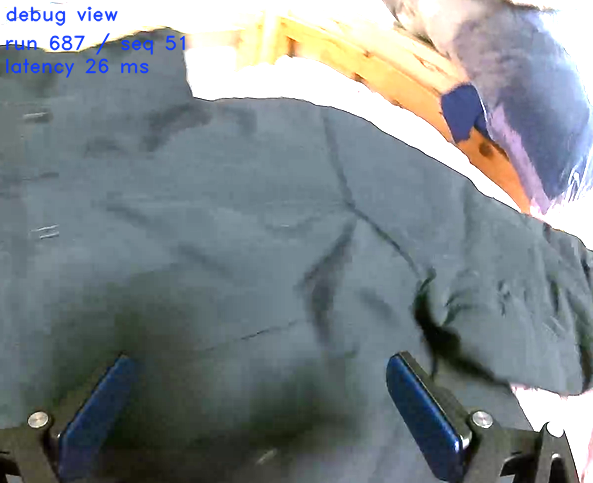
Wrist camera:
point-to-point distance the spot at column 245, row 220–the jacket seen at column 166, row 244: 5.2 centimetres
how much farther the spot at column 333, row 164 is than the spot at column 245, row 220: 3.4 centimetres
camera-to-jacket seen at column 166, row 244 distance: 17.7 centimetres
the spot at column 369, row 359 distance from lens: 15.9 centimetres
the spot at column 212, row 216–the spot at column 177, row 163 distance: 5.3 centimetres
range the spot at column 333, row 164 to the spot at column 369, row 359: 14.0 centimetres
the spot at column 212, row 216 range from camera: 18.9 centimetres
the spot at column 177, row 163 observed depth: 20.4 centimetres
